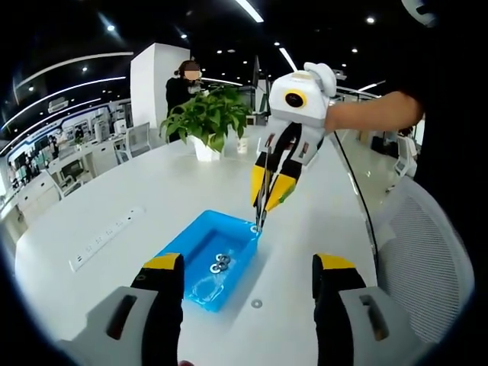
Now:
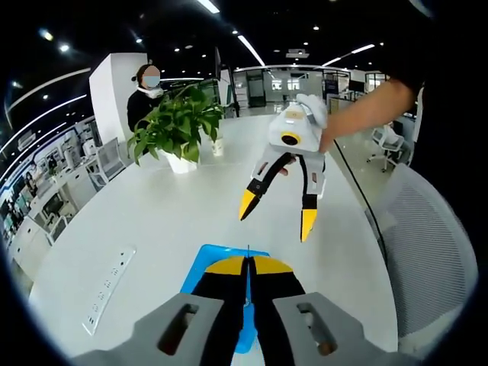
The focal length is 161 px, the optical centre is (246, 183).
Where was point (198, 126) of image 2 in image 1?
[227, 122]
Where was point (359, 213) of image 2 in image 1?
[359, 222]
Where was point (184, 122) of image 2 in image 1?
[215, 113]
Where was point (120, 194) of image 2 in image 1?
[143, 168]
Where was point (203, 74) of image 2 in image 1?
[242, 80]
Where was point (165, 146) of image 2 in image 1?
[194, 132]
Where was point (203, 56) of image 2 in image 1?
[245, 62]
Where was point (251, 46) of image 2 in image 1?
[291, 60]
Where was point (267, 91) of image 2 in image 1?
hidden
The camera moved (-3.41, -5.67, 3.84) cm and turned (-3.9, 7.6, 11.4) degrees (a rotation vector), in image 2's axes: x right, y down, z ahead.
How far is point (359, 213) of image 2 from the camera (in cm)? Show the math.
In image 1: (359, 222)
Lens distortion: too large to triangulate
Estimated depth ≈ 33.2 cm
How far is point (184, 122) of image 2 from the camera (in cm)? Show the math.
In image 1: (215, 113)
Lens distortion: too large to triangulate
Estimated depth ≈ 46.6 cm
